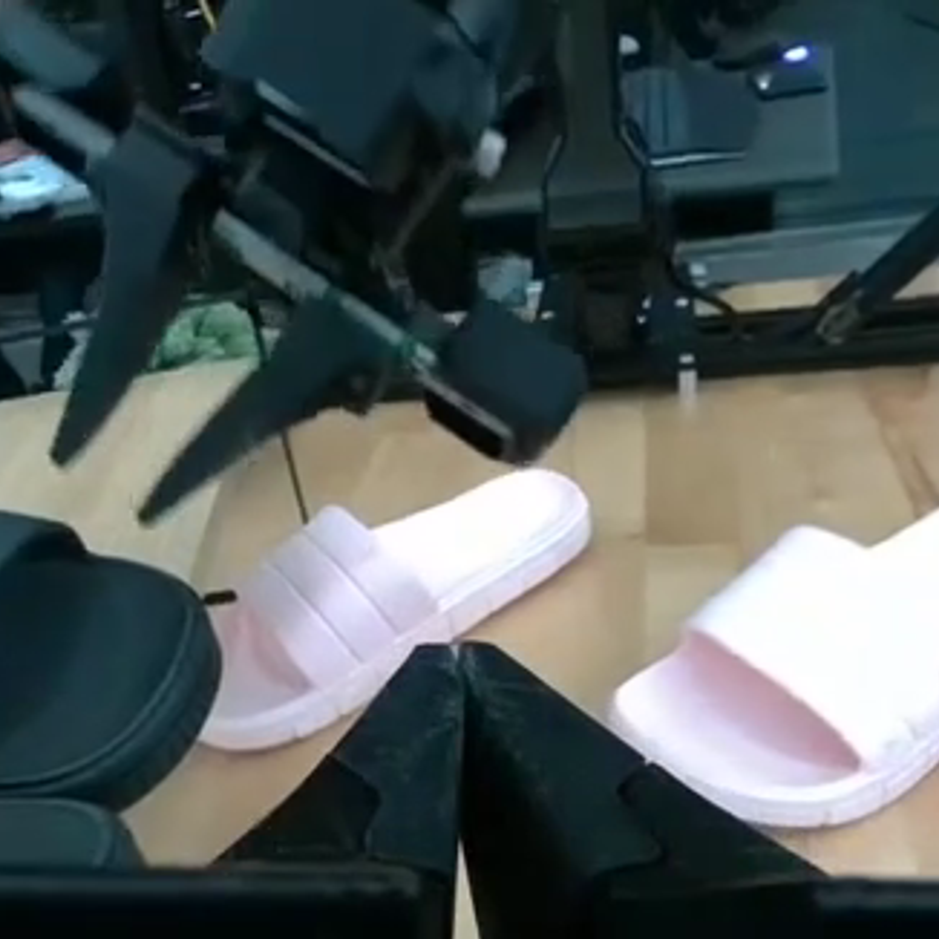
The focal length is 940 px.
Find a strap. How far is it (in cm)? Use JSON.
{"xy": [335, 600], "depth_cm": 44.7}
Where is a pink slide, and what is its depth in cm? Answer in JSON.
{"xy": [859, 649], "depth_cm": 35.2}
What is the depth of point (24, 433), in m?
0.447
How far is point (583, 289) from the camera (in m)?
0.671
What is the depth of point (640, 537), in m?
0.532
